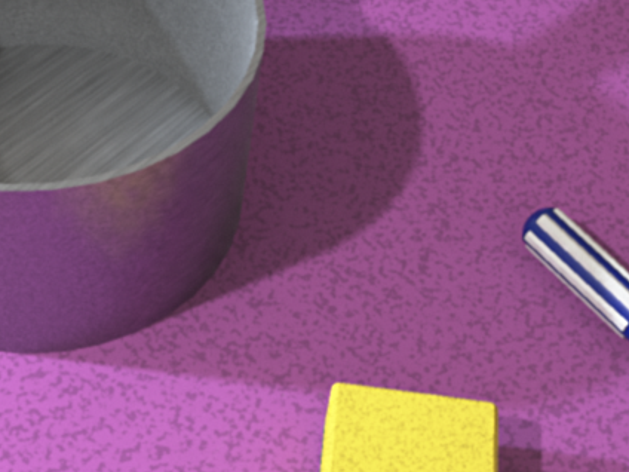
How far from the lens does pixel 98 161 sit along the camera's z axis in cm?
58.7

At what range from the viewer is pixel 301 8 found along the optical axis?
665 millimetres

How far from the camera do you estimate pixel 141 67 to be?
624 millimetres

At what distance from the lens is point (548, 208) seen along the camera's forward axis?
1.889 feet

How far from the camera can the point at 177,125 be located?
0.604 metres

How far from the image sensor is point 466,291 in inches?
22.39

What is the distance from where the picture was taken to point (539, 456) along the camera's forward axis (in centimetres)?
52.3

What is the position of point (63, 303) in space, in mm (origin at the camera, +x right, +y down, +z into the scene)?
(-90, 24, 506)

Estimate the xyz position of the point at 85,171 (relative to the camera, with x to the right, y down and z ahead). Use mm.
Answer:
(-94, -26, 583)

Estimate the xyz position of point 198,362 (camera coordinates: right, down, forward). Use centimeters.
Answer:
(-4.4, 4.8, 53.4)

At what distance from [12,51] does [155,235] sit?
165 mm

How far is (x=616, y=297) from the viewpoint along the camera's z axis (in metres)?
0.553

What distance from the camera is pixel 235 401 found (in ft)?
1.721
